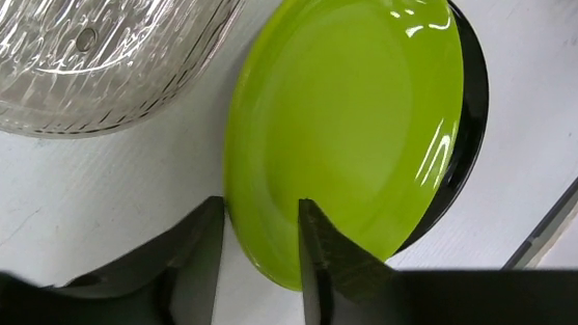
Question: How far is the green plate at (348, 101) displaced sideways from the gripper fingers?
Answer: Right: 4.0 cm

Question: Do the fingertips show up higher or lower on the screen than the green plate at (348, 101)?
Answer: Lower

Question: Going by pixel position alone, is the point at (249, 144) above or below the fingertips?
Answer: Above

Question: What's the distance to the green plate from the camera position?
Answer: ~19.5 cm

